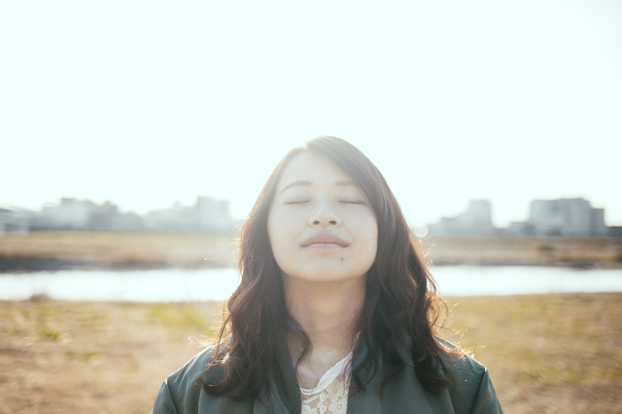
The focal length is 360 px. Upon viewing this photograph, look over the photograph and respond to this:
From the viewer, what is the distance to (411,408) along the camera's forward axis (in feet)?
5.21

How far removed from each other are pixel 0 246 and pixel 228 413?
32983mm

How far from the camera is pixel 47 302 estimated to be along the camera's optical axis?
381 inches

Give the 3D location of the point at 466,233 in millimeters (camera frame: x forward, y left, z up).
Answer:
(43572, -18378, -3224)

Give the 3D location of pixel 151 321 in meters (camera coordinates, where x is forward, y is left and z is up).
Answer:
(8.12, 3.60, -2.58)

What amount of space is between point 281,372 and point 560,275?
2477cm

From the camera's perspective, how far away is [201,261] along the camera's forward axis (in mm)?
29377

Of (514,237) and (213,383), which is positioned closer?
(213,383)

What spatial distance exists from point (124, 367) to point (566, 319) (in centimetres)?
854

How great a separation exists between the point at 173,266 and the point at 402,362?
88.2ft

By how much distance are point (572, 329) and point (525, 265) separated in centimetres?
2495

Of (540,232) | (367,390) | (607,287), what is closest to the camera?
(367,390)

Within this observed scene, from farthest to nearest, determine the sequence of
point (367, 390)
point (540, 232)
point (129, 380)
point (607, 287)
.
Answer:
point (540, 232), point (607, 287), point (129, 380), point (367, 390)

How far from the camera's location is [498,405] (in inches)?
66.6

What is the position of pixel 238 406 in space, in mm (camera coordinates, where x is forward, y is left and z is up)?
(1660, 336, -918)

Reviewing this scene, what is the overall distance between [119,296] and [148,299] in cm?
187

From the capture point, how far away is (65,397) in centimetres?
410

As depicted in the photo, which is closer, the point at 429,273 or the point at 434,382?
the point at 434,382

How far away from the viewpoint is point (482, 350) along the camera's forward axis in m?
6.01

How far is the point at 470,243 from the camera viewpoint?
4411 centimetres

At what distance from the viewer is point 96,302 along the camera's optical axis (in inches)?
402

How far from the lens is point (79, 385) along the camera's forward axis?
4489 millimetres

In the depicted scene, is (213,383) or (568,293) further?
(568,293)
